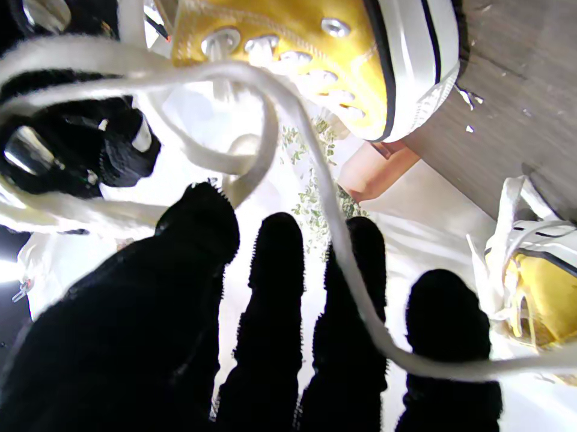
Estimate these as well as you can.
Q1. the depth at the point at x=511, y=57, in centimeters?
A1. 12.3 cm

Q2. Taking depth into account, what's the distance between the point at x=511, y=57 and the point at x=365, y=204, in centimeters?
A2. 39.9 cm

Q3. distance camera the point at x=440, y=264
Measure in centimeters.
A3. 44.8 cm

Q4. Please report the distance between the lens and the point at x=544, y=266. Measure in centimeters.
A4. 16.8 cm

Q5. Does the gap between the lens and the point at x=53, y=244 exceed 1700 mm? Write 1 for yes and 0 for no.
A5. 0

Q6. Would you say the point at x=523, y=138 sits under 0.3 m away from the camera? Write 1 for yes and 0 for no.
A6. 1

